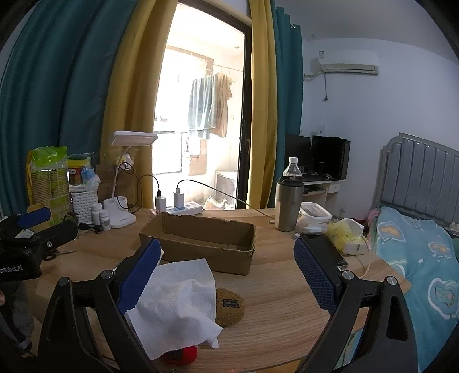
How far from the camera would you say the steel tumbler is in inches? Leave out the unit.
20.0
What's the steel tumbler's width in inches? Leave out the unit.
3.2
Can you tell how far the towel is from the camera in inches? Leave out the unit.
8.0
